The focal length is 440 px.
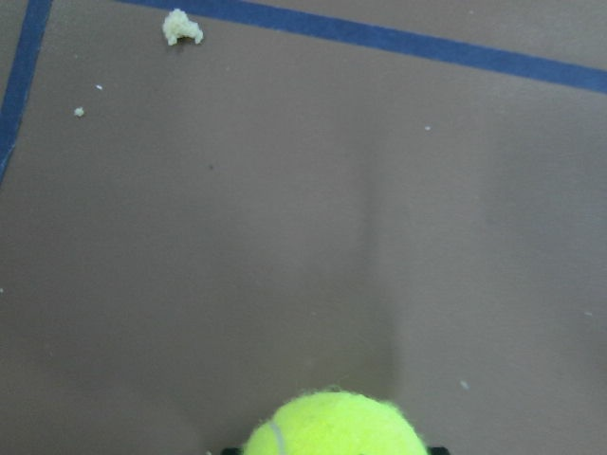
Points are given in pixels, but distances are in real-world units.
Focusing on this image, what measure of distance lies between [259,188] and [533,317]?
0.397 feet

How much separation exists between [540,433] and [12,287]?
21.5 centimetres

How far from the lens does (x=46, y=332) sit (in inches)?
6.81

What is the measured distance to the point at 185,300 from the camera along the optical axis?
17.5 cm

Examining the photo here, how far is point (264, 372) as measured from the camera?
17.3 cm

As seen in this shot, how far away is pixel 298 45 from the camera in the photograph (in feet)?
0.602

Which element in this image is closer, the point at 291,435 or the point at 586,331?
the point at 291,435

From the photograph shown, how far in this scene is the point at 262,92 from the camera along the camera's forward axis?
7.15 inches

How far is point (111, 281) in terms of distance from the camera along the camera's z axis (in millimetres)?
175

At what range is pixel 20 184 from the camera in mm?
177

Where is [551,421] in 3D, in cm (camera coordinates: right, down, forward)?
(9.7, 7.5, 17.2)

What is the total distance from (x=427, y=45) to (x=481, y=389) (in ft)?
0.463

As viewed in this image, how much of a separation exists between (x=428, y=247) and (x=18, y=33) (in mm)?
191

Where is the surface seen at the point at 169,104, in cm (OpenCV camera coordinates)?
(-5.5, -5.1, 18.1)

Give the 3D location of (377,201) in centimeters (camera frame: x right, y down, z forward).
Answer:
(3.0, -1.2, 17.9)

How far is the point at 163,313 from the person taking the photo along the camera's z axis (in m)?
0.174

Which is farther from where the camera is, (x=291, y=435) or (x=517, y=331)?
(x=517, y=331)

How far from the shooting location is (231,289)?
17.5 centimetres

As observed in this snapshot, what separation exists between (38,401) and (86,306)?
4.1 cm

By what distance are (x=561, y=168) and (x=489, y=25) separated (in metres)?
0.067

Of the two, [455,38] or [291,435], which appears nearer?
[291,435]
